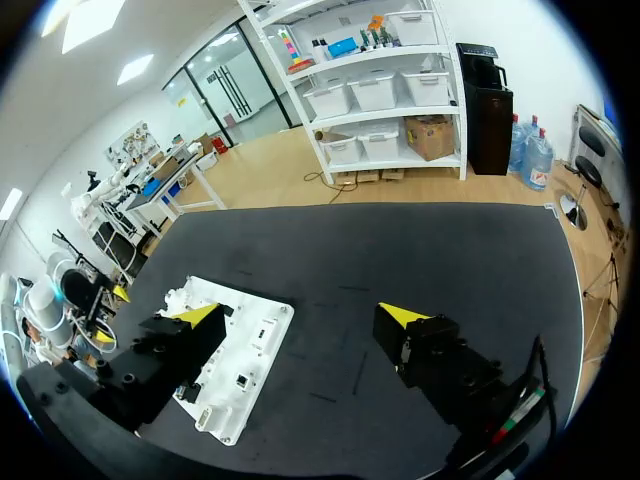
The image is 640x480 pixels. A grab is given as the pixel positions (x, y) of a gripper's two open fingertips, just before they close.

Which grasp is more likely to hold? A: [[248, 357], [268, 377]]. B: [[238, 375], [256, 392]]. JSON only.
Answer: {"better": "B", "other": "misses"}

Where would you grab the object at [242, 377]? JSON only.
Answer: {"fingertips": [[234, 400], [260, 365]]}

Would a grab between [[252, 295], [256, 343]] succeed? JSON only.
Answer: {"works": false, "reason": "finger_hits_object"}

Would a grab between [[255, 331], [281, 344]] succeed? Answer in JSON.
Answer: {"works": true}

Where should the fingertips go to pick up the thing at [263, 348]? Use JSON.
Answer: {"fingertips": [[252, 326], [286, 347]]}

